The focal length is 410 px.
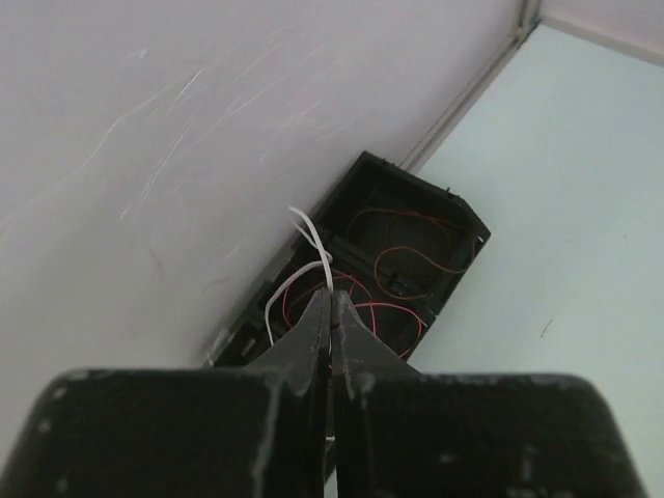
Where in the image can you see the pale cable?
(319, 241)

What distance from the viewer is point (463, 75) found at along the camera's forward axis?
61.3cm

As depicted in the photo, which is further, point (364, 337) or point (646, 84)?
point (646, 84)

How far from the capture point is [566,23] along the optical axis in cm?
60.4

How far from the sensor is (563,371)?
44.5 centimetres

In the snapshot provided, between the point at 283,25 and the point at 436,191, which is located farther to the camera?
the point at 436,191

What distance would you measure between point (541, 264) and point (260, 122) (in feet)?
1.20

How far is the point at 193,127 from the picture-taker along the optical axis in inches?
12.00

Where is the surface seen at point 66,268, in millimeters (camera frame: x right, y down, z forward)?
(-195, 12, 291)

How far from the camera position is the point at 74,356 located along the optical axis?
0.34 metres

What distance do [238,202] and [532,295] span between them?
13.96 inches

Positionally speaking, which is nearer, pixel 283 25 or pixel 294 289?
pixel 283 25

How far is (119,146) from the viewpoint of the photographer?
27.0 cm

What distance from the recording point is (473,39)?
574 mm

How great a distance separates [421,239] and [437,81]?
0.22 metres

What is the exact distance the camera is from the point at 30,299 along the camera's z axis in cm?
28.4

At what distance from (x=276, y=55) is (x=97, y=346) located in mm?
295

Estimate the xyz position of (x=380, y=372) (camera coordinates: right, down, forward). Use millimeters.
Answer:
(8, 23, 77)
